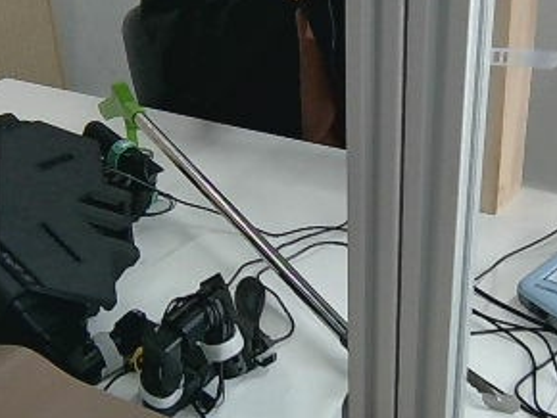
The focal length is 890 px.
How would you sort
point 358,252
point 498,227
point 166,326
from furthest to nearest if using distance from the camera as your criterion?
point 498,227 → point 166,326 → point 358,252

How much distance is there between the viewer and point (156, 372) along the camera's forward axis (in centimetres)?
75.7

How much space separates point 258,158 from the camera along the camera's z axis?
4.339ft

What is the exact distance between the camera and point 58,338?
33.19 inches

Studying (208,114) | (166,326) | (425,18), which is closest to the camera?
(425,18)

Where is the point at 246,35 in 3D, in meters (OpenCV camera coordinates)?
(-0.049, -0.274, 1.415)

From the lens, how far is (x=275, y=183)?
124.8cm

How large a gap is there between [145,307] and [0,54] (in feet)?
5.306

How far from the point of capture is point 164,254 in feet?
3.571

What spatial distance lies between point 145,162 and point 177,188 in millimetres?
122

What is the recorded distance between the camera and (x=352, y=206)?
18.01 inches

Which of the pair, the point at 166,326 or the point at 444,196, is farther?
the point at 166,326

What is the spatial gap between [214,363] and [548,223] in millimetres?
514

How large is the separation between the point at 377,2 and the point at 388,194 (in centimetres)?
9.5

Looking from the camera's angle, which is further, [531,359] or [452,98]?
[531,359]

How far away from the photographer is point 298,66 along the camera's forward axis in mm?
1426

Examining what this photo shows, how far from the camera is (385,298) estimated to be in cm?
46.7

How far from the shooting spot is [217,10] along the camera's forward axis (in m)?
1.417

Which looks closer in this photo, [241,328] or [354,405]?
[354,405]

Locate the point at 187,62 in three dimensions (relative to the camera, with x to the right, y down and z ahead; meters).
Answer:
(-0.149, -0.241, 1.478)

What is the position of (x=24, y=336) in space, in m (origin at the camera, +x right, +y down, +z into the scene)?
(-0.233, 0.118, 0.828)

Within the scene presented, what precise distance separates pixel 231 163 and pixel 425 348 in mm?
868

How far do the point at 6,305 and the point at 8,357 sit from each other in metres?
0.091
